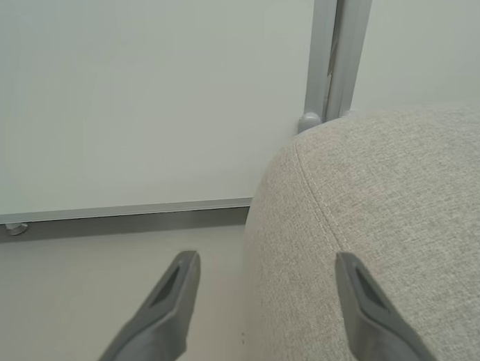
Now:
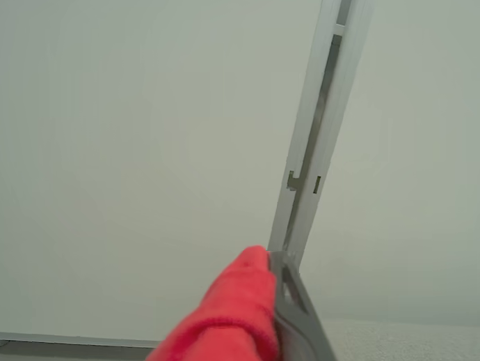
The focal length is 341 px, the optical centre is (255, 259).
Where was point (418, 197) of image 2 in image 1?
out of view
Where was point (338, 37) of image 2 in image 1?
out of view
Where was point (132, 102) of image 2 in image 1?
out of view
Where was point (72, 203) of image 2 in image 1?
[29, 15]
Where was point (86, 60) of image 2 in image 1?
out of view
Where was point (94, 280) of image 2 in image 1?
[91, 130]
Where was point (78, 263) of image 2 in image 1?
[63, 108]
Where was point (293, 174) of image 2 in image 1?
out of view
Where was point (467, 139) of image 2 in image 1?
out of view
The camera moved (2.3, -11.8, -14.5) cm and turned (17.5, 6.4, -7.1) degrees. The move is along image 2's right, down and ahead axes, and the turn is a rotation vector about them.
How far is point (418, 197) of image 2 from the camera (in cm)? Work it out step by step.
Same point in image 1: out of view, so can't triangulate
Depth ~ 71.6 cm
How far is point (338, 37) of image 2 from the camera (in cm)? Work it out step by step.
Same point in image 1: out of view, so can't triangulate
Depth ~ 57.6 cm
